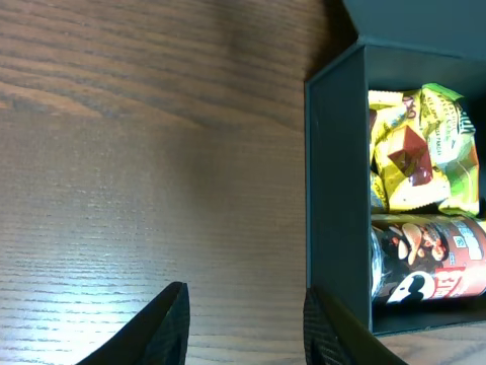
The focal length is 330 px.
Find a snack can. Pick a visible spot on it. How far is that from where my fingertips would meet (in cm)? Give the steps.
Where the fingertips would meet: at (242, 299), depth: about 9.5 cm
Snack can: at (434, 262), depth: about 21.8 cm
Forward = object depth - fingertip depth = 21.8 - 9.5 = 12.3 cm
Right of the fingertips: about 12.7 cm
Down from the fingertips: about 1.9 cm
Straight-line distance = sqrt(forward^2 + right^2 + down^2) = sqrt(12.3^2 + 12.7^2 + 1.9^2) = 17.8 cm
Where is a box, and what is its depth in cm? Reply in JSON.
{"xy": [475, 46], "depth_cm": 23.0}
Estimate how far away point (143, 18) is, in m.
0.250
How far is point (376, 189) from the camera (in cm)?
25.8
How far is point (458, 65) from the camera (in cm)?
23.4
